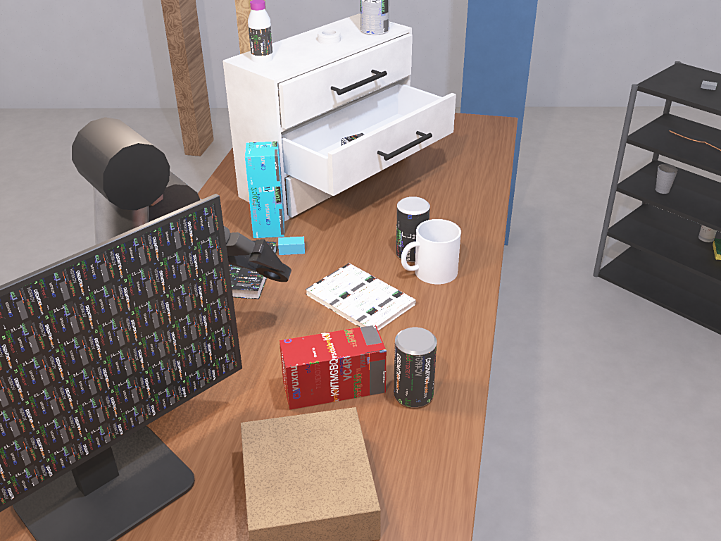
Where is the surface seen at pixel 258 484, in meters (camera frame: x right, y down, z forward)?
(-0.140, 0.293, 1.064)

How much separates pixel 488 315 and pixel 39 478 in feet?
2.676

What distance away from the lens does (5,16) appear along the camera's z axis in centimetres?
418.5

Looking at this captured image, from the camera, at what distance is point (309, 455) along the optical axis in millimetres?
1105

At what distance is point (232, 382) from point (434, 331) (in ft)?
1.233

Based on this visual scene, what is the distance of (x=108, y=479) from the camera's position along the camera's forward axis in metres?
1.133

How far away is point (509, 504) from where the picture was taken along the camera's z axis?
221.5 cm

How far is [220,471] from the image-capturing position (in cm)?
116.3

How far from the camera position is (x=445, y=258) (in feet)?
4.943

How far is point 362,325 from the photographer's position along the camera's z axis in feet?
4.683

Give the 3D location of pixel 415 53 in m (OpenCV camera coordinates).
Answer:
(0.305, -1.193, 4.277)

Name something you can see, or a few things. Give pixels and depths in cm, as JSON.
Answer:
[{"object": "monitor", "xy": [110, 373], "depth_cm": 104.0}, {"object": "mug", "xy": [434, 254], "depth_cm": 150.1}]

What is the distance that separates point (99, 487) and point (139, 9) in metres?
3.568

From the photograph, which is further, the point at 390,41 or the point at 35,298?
the point at 390,41

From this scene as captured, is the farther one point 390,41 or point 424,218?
point 390,41

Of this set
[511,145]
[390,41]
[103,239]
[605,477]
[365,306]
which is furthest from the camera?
[605,477]

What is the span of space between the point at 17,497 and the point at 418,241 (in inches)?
32.67

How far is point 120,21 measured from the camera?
419.3 cm
